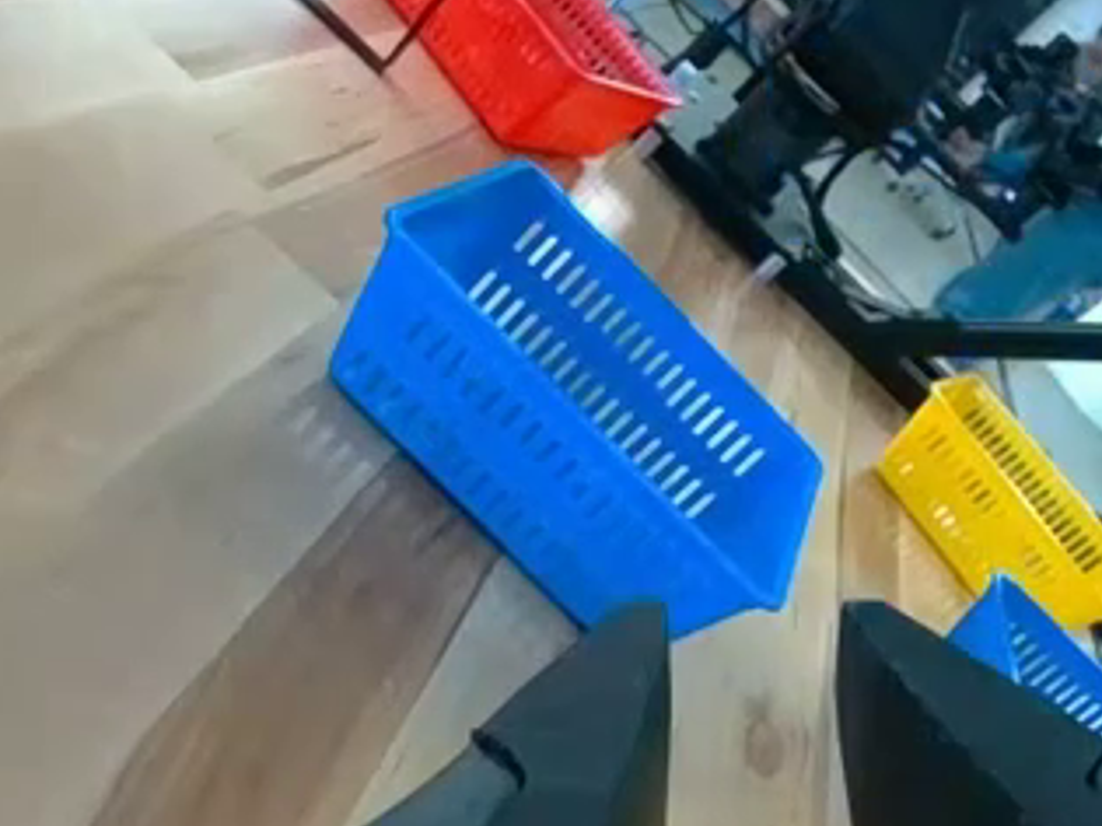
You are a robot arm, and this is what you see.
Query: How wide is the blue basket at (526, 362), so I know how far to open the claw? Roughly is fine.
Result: 15 cm
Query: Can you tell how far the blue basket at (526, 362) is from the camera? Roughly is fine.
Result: 31 cm
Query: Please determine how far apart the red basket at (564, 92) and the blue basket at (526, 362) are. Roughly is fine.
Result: 28 cm
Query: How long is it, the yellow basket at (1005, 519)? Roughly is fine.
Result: 15 cm
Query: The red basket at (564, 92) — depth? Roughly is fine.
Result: 54 cm
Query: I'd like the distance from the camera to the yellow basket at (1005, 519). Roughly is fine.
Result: 63 cm
